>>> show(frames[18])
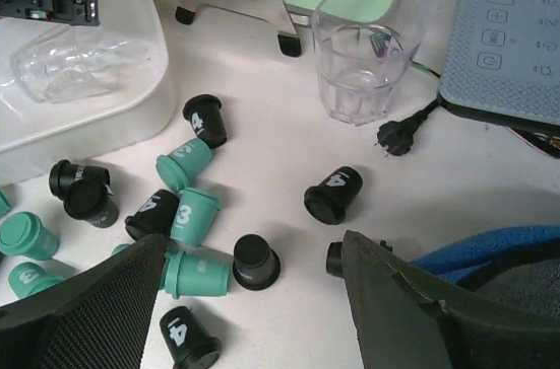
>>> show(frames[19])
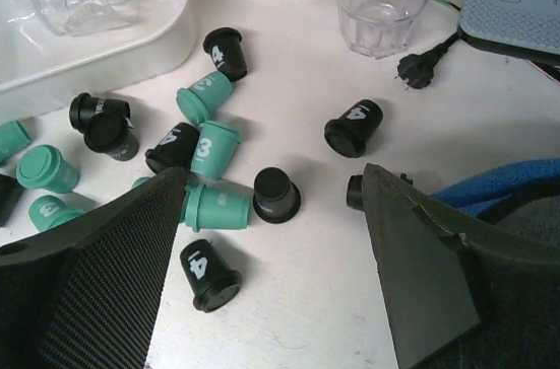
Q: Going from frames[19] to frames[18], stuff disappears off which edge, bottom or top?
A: bottom
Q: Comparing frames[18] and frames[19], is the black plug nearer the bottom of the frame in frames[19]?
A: no
